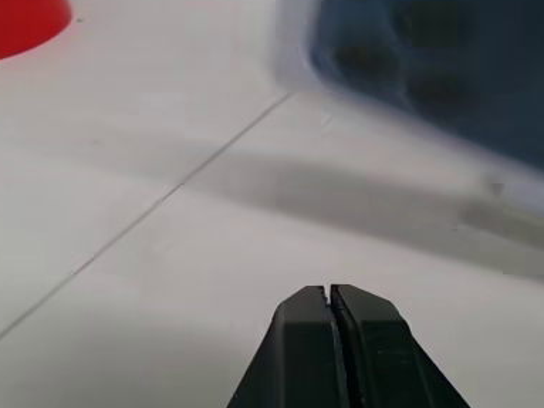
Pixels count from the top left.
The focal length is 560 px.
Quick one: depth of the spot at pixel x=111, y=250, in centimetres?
25.0 cm
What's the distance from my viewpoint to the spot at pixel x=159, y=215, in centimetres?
26.3 cm
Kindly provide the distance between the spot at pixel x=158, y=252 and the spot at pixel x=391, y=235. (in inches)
3.9 in
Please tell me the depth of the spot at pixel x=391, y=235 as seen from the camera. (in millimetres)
231 mm
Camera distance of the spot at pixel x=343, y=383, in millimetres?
66 mm
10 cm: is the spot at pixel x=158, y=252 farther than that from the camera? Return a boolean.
True
